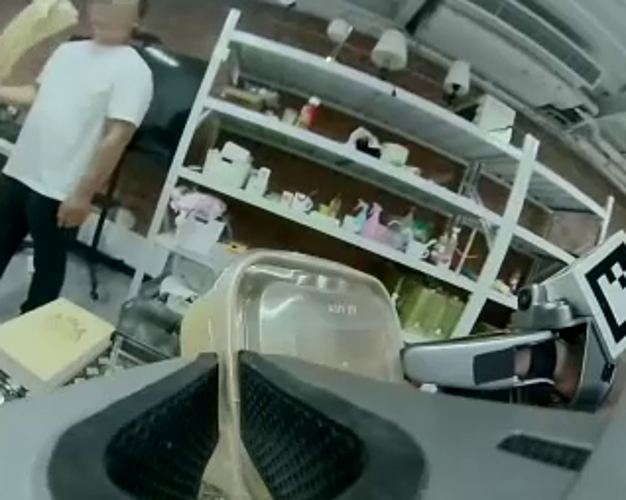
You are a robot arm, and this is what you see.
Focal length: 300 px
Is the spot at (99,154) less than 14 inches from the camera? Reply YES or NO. NO
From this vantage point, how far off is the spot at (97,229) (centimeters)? 172.3 centimeters
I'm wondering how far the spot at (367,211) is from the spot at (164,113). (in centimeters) 137.5 centimeters
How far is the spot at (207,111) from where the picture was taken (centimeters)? 150.8 centimeters
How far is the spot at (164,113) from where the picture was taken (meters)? 1.525 meters
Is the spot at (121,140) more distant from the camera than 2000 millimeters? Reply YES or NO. NO
